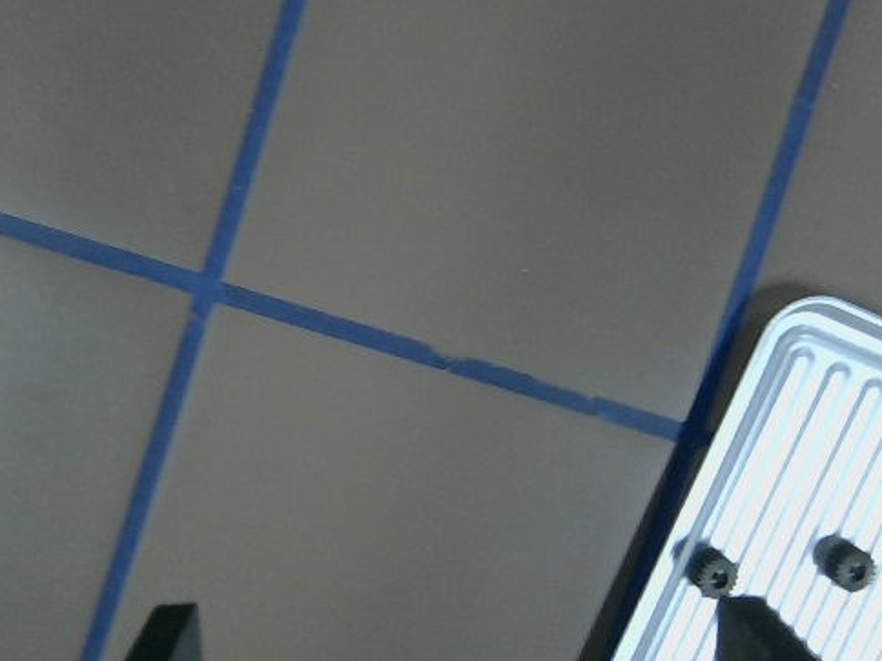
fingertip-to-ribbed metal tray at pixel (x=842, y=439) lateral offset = Right: 21 centimeters
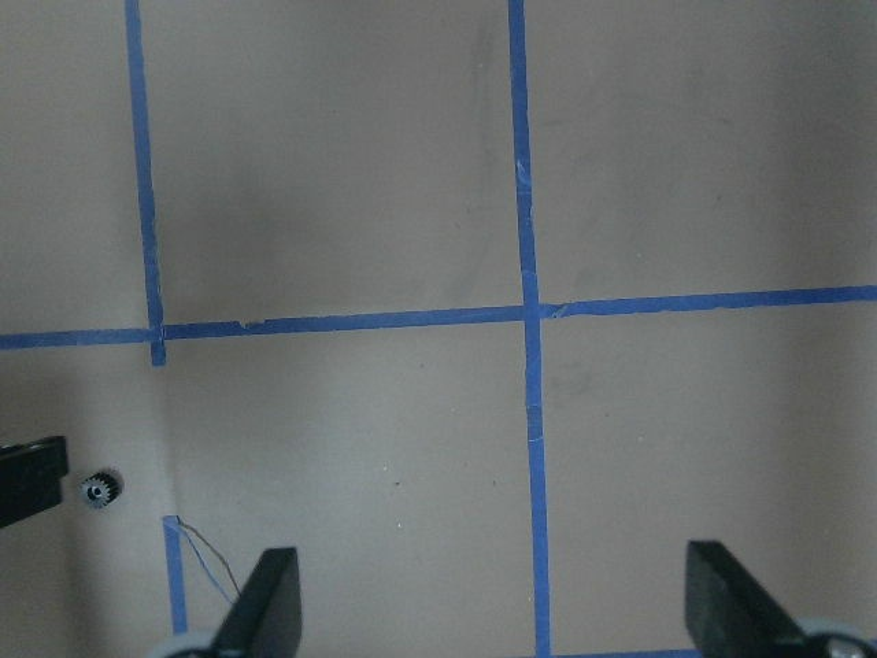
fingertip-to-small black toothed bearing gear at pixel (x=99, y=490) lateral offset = Left: 24 centimeters
